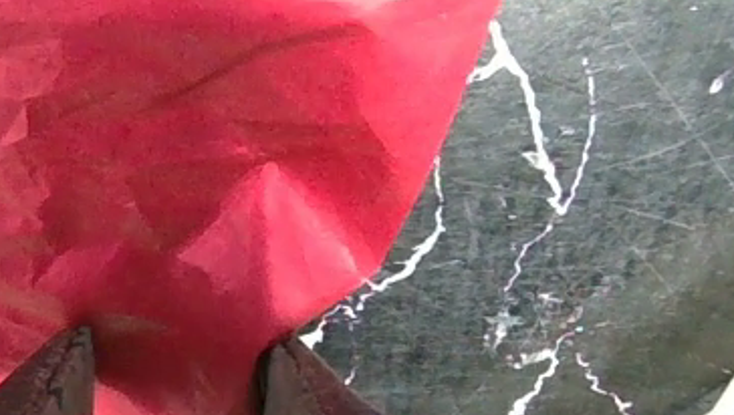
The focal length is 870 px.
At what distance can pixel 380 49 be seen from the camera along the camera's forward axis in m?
0.12

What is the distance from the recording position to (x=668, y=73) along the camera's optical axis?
12.9cm

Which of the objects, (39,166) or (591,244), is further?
(591,244)

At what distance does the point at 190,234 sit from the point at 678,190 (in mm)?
73

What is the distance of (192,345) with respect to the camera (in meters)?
0.14

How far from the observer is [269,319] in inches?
5.34

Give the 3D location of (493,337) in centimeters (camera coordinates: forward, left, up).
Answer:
(15.4, -2.0, -2.2)

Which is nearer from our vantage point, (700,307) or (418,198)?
(418,198)

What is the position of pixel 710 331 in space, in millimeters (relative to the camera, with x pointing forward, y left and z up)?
(161, -57, -21)

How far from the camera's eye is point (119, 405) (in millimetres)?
146

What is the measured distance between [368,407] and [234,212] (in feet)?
0.12

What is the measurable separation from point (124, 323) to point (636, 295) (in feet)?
0.28

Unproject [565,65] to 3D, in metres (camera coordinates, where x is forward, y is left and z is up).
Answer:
(0.125, -0.026, 0.019)

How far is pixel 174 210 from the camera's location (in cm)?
12.4

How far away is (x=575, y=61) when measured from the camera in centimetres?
12.5

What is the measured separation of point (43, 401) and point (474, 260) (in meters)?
0.07

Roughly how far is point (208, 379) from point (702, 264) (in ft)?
0.27

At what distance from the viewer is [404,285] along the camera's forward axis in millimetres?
143

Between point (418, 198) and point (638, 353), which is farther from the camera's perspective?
point (638, 353)

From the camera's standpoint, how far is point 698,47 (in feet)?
0.42
